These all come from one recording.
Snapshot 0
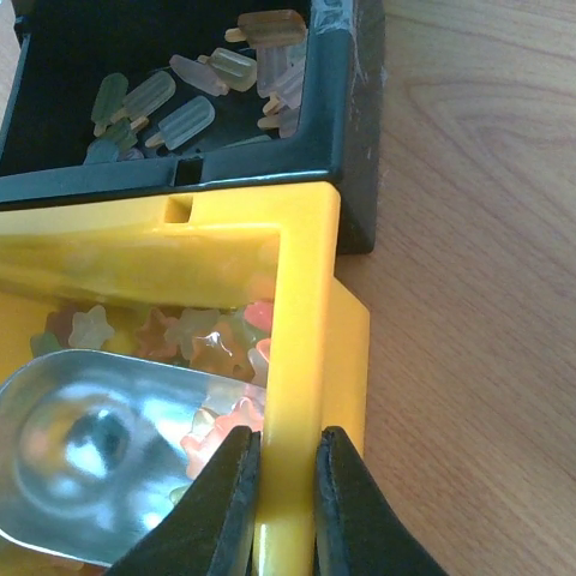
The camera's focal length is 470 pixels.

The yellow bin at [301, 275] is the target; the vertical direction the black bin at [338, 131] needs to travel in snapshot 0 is down.
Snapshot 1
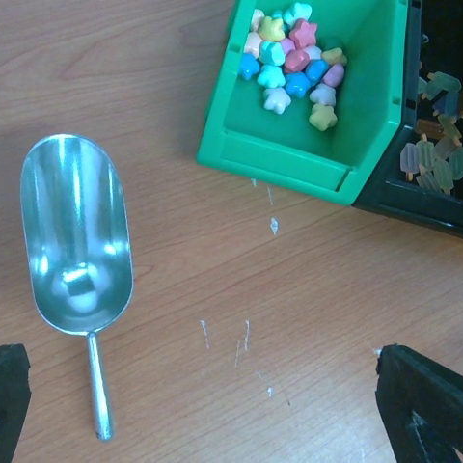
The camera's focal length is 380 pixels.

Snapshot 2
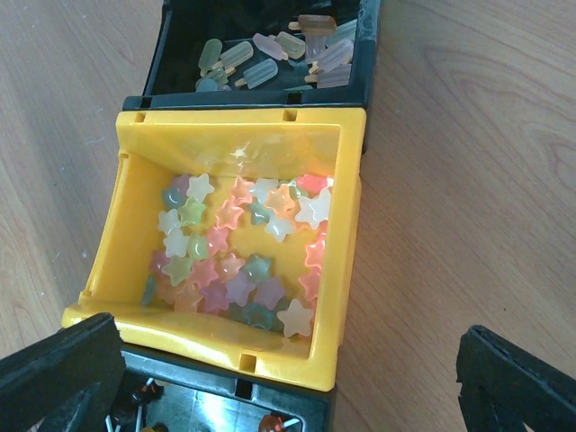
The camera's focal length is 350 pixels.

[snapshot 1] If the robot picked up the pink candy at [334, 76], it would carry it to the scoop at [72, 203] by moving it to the left in the frame.
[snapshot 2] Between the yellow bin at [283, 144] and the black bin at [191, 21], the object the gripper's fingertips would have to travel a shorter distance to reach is the yellow bin.
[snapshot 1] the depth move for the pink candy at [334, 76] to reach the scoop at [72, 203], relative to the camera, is closer
